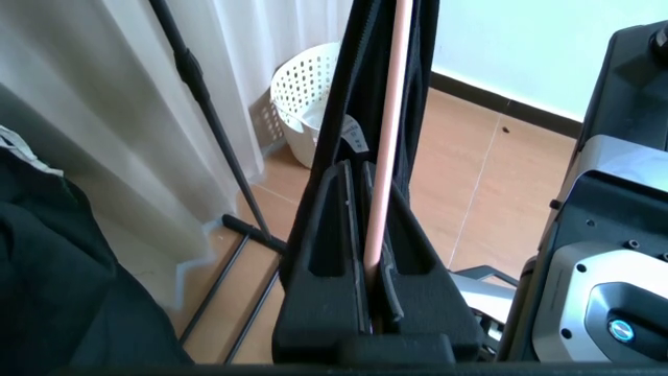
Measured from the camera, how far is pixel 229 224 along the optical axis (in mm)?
1247

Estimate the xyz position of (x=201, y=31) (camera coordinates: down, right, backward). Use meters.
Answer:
(-0.346, -0.283, -0.743)

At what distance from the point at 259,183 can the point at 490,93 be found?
1.06 m

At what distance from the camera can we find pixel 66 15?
499mm

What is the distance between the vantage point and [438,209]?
131.2 centimetres

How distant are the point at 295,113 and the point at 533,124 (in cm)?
104.5

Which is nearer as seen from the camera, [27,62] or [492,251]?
[27,62]

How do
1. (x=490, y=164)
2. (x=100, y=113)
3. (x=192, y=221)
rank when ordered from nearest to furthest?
(x=100, y=113) → (x=192, y=221) → (x=490, y=164)

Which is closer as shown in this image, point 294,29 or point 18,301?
point 18,301

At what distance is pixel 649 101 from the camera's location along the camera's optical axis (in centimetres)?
36.7

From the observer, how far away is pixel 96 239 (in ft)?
1.31

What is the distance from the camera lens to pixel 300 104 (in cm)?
140.6

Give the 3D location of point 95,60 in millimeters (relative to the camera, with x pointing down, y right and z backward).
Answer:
(-219, -401, -572)

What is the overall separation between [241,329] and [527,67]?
4.676 feet

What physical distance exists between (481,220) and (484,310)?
1.620ft

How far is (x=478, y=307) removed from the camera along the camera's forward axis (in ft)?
2.84

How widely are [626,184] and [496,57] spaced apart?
1199 millimetres

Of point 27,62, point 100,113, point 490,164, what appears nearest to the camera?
point 27,62

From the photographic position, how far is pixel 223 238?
4.138 ft

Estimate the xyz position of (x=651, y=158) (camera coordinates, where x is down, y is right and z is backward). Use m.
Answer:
(-0.030, 0.317, -0.331)

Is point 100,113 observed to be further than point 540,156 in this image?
No

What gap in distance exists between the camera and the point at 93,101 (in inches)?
24.43

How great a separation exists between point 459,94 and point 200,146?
3.889ft
